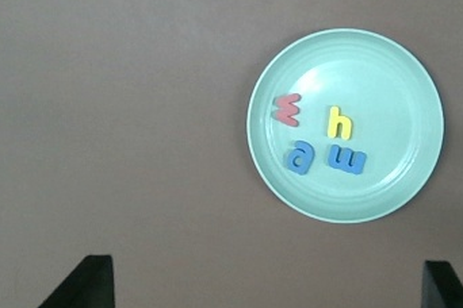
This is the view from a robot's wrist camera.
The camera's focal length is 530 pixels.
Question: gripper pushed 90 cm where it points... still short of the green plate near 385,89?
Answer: Nope

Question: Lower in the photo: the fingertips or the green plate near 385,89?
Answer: The fingertips are lower in the photo.

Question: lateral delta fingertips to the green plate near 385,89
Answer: Just about 96 mm to the right.

